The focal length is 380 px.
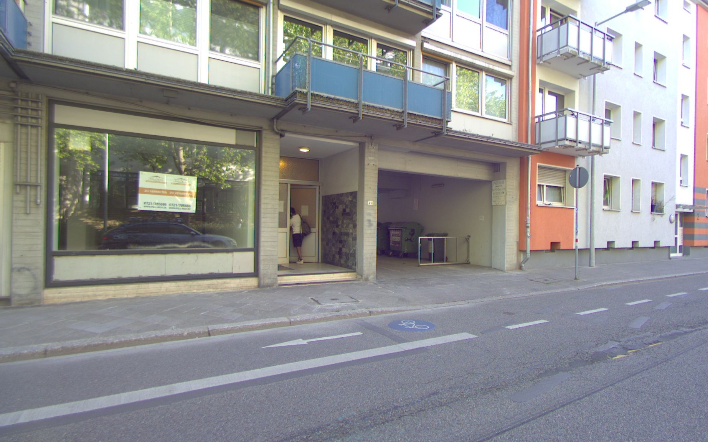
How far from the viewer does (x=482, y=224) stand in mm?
12951

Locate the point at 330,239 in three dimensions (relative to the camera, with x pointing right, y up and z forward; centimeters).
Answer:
(-65, -50, 1082)

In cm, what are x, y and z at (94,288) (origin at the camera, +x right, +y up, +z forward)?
(-463, -117, 686)

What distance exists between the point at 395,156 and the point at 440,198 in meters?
4.85

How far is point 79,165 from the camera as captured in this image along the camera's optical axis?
10931 millimetres

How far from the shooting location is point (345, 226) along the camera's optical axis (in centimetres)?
1005

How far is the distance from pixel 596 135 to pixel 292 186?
9.96 metres

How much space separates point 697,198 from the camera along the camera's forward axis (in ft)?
61.8

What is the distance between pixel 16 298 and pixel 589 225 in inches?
631

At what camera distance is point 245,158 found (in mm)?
8740

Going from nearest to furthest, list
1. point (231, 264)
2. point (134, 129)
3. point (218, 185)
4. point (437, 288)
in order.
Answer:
point (134, 129)
point (231, 264)
point (437, 288)
point (218, 185)

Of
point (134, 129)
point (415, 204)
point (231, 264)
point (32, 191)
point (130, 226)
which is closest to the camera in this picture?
point (32, 191)

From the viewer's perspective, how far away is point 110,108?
22.7ft

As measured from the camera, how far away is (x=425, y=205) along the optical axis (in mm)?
15599

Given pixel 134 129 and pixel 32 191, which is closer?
pixel 32 191

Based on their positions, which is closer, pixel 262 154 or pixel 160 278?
pixel 160 278

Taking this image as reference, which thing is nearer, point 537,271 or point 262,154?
point 262,154

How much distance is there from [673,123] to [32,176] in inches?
931

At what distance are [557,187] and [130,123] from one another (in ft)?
44.3

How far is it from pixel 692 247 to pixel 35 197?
1025 inches

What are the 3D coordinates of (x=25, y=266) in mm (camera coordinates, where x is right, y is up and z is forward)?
(-5396, -716, 6327)

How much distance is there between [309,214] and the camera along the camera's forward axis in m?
11.6

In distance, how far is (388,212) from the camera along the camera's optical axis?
17.9 m
